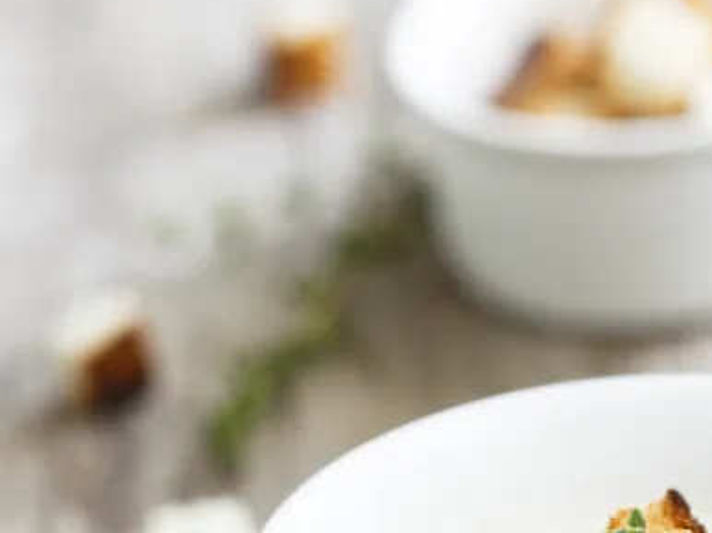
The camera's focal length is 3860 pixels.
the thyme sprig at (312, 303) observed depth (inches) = 25.8
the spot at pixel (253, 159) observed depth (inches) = 28.3
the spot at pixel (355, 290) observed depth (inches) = 26.4
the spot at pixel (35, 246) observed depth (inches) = 27.1
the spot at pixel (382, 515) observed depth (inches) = 17.8
